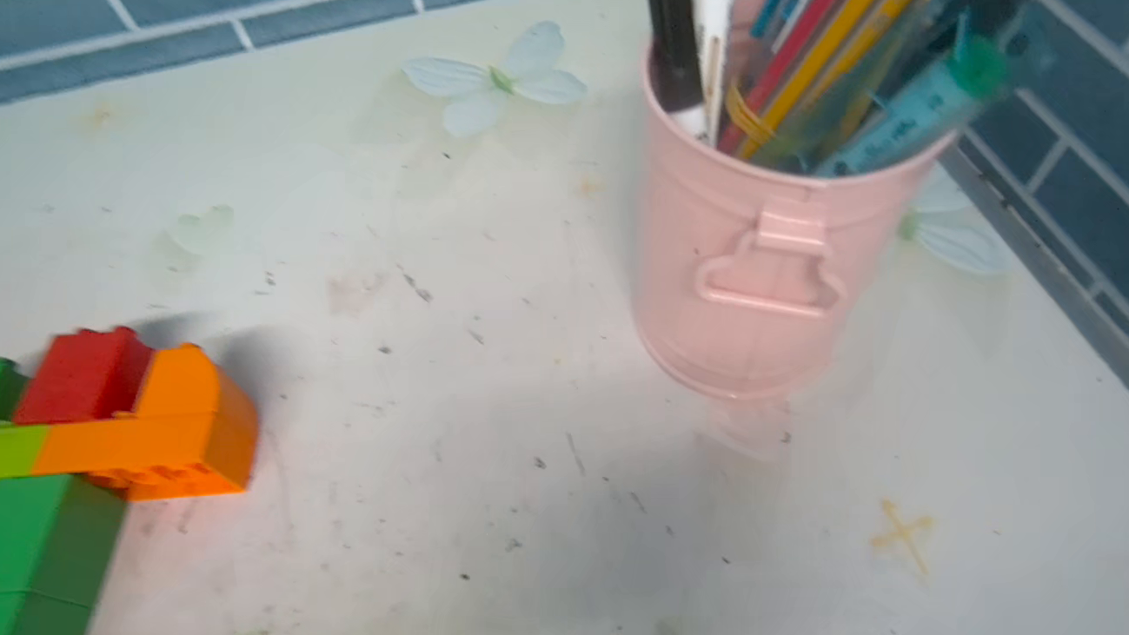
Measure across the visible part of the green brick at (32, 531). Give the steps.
Physical span ≈ 3.9 cm
Edge pixels: (28, 589), (37, 477)
Span in pixels = √((37 − 28)² + (589 − 477)²) = 112 px
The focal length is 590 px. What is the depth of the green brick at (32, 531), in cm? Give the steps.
Distance = focal length × physical span / span in pixels = 590 × 3.9 / 112 = 20.5 cm
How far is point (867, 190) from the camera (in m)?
0.17
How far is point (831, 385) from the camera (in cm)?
25.9
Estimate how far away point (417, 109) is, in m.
0.37
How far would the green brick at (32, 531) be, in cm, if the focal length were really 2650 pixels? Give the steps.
Distance = focal length × physical span / span in pixels = 2650 × 3.9 / 112 = 92.3 cm
